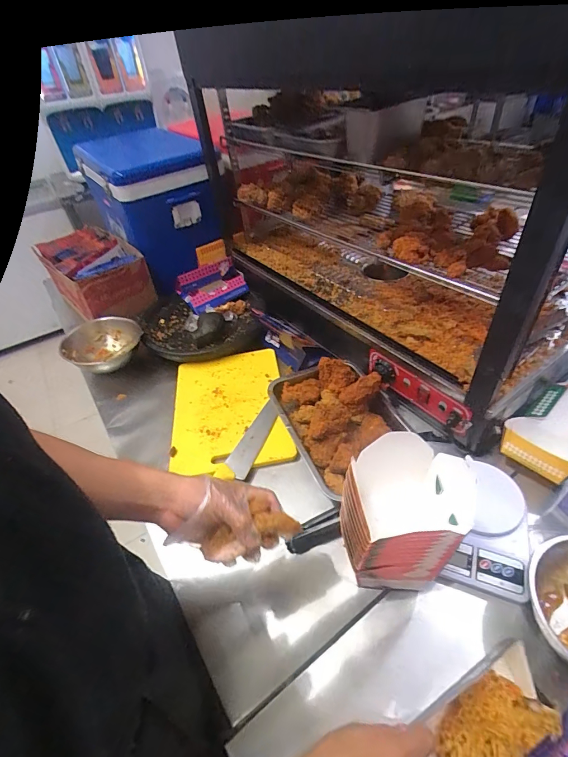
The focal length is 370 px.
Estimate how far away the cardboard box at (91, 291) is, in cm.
108.2
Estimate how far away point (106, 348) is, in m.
0.909
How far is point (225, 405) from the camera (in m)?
0.802
